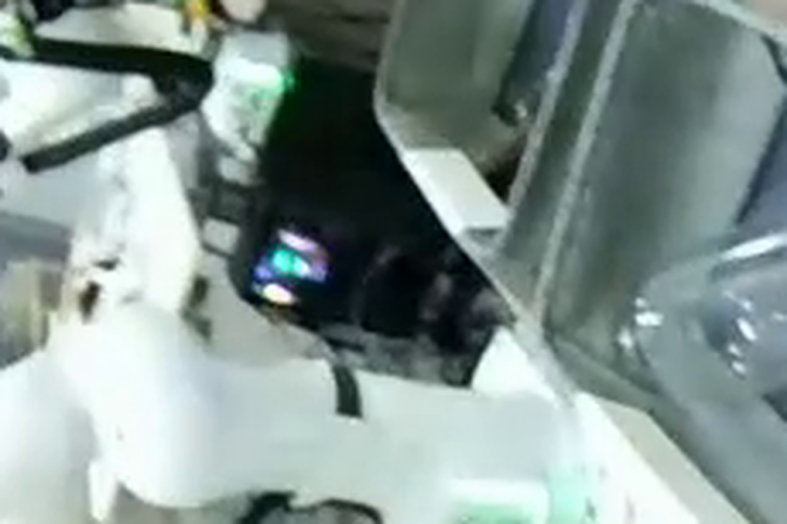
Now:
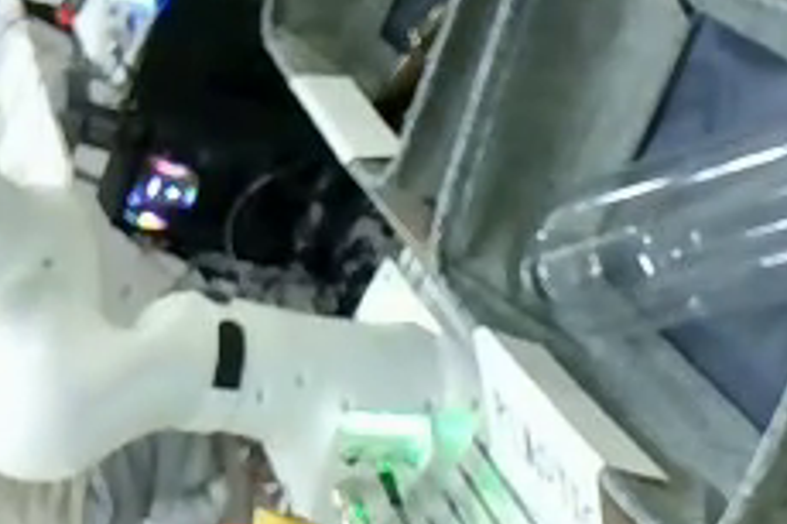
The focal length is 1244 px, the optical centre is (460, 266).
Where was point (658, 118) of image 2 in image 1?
[758, 184]
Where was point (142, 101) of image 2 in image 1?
[268, 176]
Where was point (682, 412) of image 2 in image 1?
[781, 476]
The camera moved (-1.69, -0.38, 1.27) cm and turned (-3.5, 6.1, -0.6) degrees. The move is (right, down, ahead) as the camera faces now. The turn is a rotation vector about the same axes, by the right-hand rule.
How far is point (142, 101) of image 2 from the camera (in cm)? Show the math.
Same point in image 1: (268, 176)
Lens distortion: too large to triangulate
Estimated depth ≈ 256.1 cm
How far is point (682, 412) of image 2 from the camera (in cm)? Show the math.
Same point in image 1: (781, 476)
Lens distortion: too large to triangulate
Estimated depth ≈ 60.7 cm
